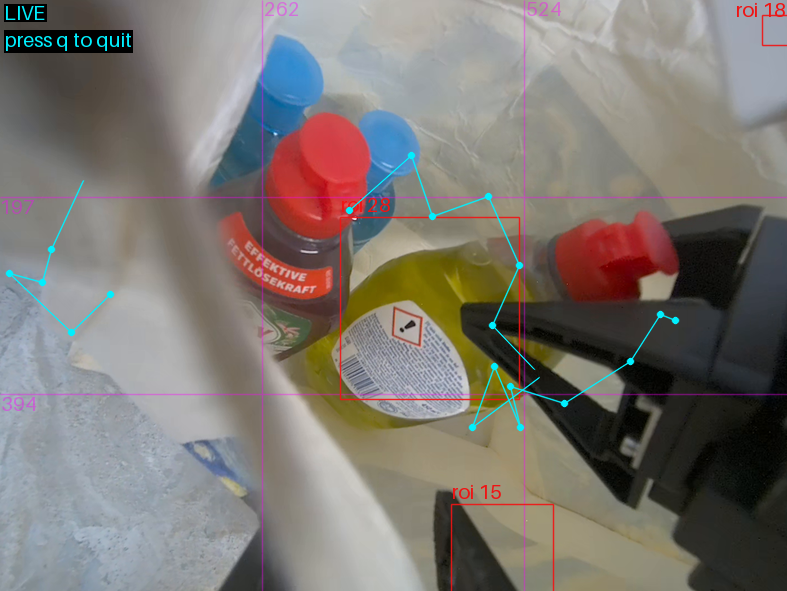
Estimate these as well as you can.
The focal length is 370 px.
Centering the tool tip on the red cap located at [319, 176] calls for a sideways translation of 13 mm to the left.
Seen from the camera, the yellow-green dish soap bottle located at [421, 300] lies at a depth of 169 mm.
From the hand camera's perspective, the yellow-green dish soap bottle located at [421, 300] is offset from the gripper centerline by 9 mm up.
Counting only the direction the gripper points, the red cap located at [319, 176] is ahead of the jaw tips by 41 mm.
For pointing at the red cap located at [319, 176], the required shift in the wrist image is up.
